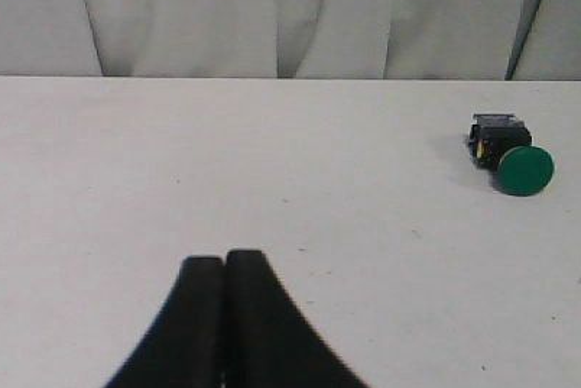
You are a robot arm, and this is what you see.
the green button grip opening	38 millimeters
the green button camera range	504 millimeters
